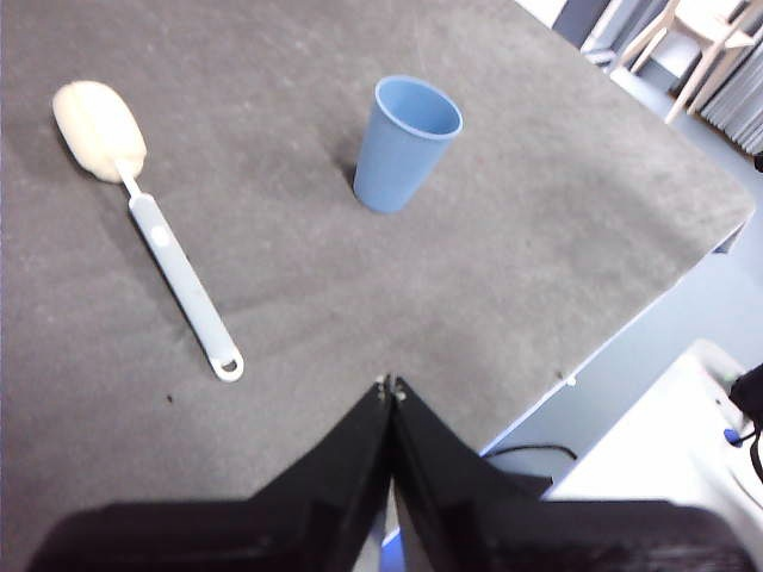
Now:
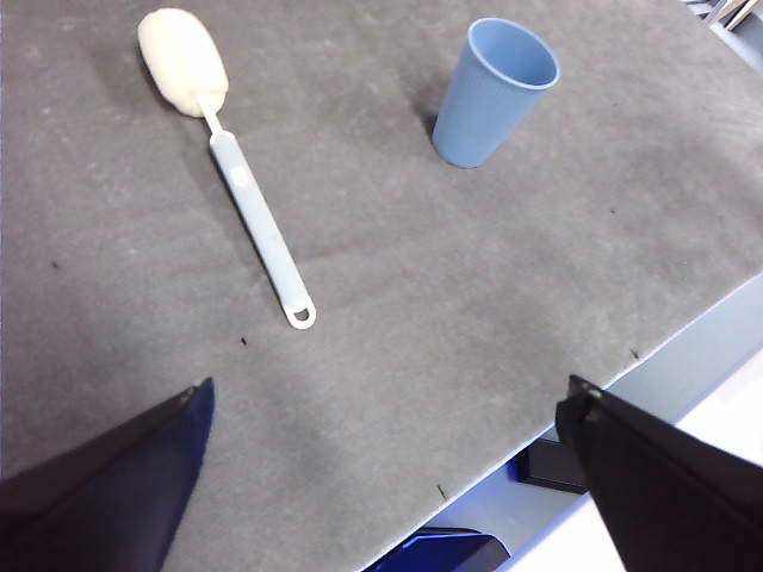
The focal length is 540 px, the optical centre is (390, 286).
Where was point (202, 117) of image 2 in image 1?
[120, 182]
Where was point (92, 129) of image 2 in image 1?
[8, 201]
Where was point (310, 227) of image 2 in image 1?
[235, 279]
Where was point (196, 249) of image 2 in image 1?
[118, 311]
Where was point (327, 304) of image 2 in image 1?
[255, 353]
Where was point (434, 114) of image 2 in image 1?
[354, 166]
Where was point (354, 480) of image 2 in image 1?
hidden
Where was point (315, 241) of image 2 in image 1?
[241, 293]
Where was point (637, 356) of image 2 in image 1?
[561, 377]
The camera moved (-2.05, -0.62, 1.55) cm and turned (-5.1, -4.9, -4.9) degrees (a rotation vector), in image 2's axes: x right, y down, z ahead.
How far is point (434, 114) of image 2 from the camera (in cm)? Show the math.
Match in image 1: (354, 166)
Lens distortion: small
With the camera's turn undone = (354, 166) rotated by (5.1, 4.9, 4.9) degrees = (413, 114)
Disparity in x = 413 - 434 = -21 px
Pixels from centre = 413 - 390 = 23 px
Depth = (focal length * move right - pixels from centre * move ahead) / disparity = (540 * (-2.05) - 23 * 1.55) / (-21) = (-1107 - 35.65) / (-21) = -1142.65 / (-21) = 54.4 cm
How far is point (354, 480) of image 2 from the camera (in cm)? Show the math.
Match in image 1: hidden, so can't triangulate
Depth ~ 32.9 cm
